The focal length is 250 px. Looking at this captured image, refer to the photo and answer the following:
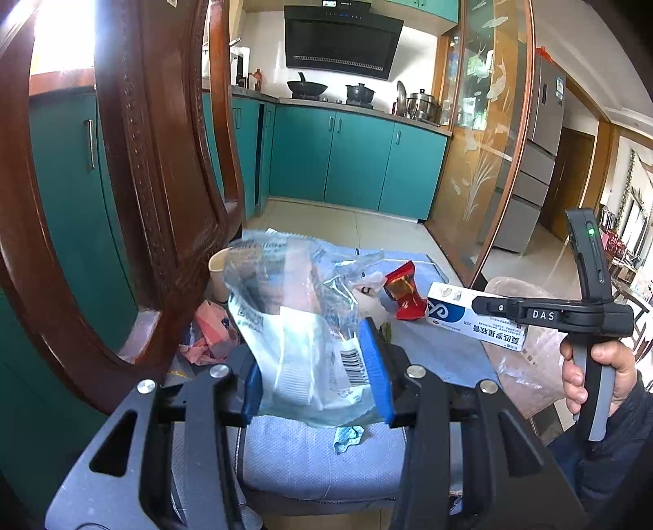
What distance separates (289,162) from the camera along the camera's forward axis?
1715mm

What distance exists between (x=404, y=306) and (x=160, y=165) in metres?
0.357

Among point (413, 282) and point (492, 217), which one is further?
point (492, 217)

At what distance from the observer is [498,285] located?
369 mm

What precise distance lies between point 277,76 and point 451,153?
5.264 ft

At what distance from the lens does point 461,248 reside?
52.38 inches

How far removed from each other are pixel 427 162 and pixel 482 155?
0.536 m

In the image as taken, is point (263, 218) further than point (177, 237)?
Yes

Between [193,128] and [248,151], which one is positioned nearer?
[193,128]

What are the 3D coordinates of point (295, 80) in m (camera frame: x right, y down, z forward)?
(-0.186, -1.599, 1.777)

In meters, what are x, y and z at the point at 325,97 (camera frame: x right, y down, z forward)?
(0.076, -1.397, 1.796)

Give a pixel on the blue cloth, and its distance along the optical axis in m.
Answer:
(318, 457), 0.180 m

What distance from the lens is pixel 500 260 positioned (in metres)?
1.595

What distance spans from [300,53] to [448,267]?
2018 mm

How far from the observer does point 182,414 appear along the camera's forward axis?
2.36 inches

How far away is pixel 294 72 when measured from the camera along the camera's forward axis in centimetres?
174.4

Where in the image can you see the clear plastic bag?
(302, 326)

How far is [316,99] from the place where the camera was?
63.91 inches

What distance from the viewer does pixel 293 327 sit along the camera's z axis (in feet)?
0.321
